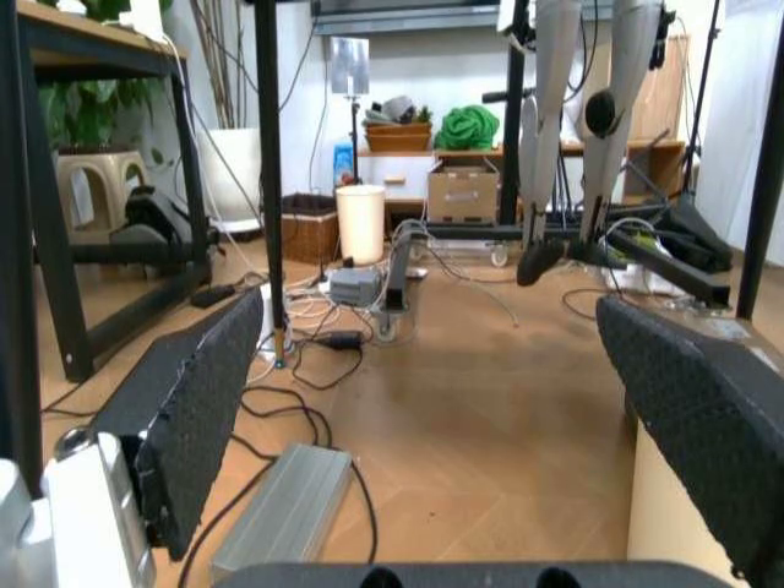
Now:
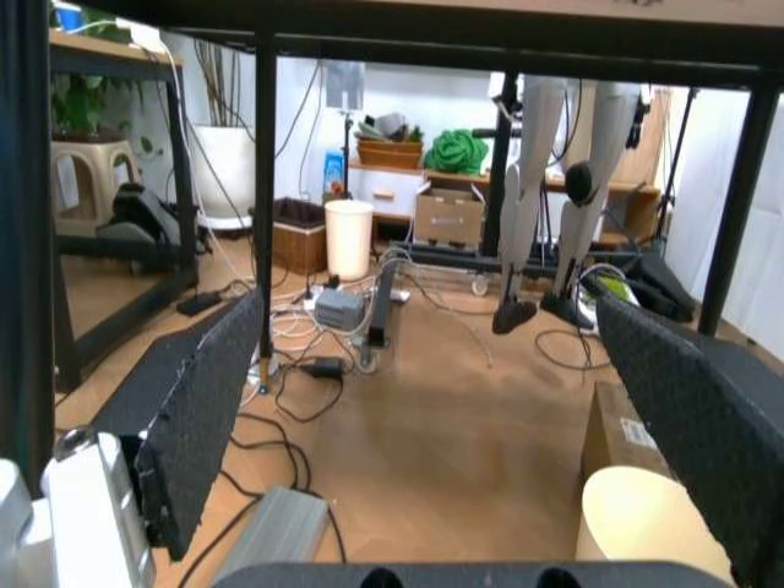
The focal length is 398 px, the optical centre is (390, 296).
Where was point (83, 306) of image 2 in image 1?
[97, 307]
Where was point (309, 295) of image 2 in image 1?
[323, 278]
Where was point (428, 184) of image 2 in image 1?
[439, 162]
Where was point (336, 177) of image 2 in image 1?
[346, 168]
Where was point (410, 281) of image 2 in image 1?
[427, 259]
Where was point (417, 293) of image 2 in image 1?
[434, 269]
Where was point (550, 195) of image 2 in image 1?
[567, 160]
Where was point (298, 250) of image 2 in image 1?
[310, 239]
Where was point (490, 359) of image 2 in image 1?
[516, 319]
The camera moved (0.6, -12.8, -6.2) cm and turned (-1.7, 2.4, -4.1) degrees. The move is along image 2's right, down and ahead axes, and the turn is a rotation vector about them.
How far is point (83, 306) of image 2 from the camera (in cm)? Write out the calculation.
Match in image 1: (97, 307)
Lens distortion: small
With the camera's turn undone = (97, 307) rotated by (1.7, -2.4, 4.1) degrees = (71, 273)
Parallax in y = 273 - 306 = -33 px
Pixels from centre = 273 - 296 = -23 px
Depth = (focal length * move down - pixels from centre * move ahead) / parallax = (398 * (-12.8) - (-23) * (-6.2)) / (-33) = (-5094.4 - 142.6) / (-33) = -5237 / (-33) = 158.7 cm
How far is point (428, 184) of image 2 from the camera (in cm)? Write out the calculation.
Match in image 1: (439, 162)
Lens distortion: small, but non-square pixels can throw off triangulation
Depth by eye ≈ 222.8 cm
